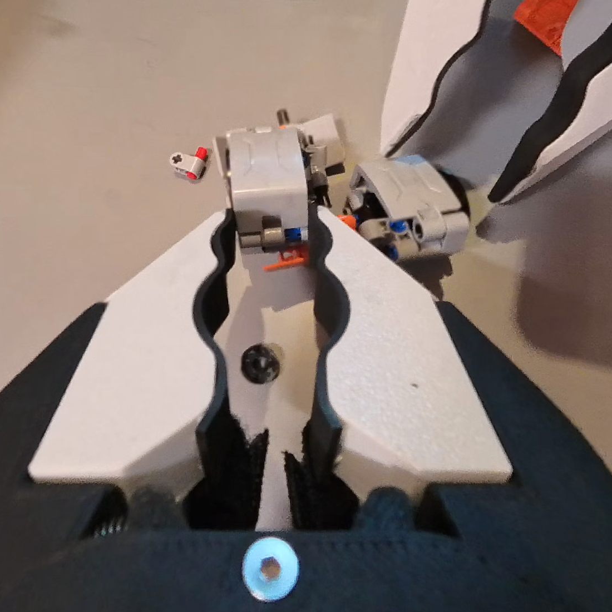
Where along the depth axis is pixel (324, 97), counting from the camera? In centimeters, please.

Maybe 20.7 cm.

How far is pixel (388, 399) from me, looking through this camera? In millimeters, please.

I'd say 76 mm.

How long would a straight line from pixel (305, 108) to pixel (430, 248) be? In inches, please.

It's about 4.1 in.

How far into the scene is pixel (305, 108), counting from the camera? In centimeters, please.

About 20.6 cm.

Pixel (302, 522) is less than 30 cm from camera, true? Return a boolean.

true

